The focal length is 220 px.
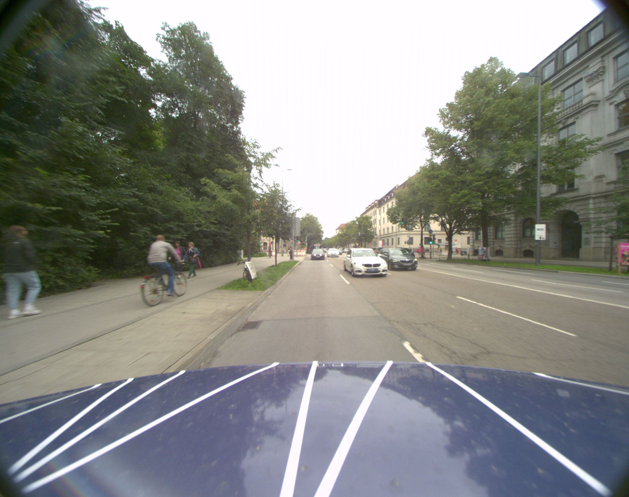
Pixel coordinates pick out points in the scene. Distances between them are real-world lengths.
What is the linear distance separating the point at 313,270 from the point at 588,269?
68.1 ft

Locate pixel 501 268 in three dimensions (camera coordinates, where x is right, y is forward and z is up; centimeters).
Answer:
(1611, 1909, -151)

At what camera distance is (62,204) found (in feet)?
21.0

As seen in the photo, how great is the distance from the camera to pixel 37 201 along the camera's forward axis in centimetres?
584

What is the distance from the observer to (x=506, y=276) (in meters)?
14.0

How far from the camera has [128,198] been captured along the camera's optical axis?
10516 millimetres

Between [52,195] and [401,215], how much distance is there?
115 feet

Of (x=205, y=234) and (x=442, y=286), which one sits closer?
(x=442, y=286)

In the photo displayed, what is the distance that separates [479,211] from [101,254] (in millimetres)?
24472

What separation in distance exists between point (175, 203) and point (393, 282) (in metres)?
12.6

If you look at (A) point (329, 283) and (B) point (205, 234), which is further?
(B) point (205, 234)

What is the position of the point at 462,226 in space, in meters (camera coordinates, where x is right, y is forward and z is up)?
(18.91, 28.47, 3.16)

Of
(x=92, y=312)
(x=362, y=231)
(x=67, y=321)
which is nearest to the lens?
(x=67, y=321)

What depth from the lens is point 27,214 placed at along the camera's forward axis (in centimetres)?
530

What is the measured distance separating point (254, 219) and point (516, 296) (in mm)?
9563

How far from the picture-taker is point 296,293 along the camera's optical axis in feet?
28.0

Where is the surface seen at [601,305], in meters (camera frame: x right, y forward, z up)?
(8.03, 6.21, -1.53)

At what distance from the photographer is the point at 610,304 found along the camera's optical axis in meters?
6.40

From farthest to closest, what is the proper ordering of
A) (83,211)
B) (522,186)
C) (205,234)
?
(522,186)
(205,234)
(83,211)

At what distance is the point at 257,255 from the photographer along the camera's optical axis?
3331cm

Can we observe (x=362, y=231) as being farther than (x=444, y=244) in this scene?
Yes

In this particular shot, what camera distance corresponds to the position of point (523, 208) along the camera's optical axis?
19.0 meters

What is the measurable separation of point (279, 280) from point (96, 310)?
21.6 feet
